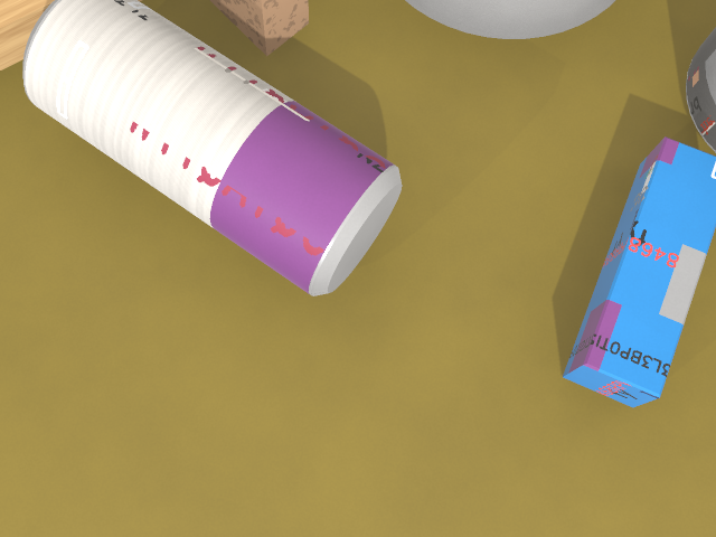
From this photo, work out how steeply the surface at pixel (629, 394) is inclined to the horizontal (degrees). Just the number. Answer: 90
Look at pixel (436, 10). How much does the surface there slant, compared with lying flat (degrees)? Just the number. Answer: 86
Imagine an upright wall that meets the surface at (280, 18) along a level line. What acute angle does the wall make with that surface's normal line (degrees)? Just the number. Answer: 90
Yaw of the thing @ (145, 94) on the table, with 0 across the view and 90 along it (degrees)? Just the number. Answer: 35
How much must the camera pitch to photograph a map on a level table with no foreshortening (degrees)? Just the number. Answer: 18
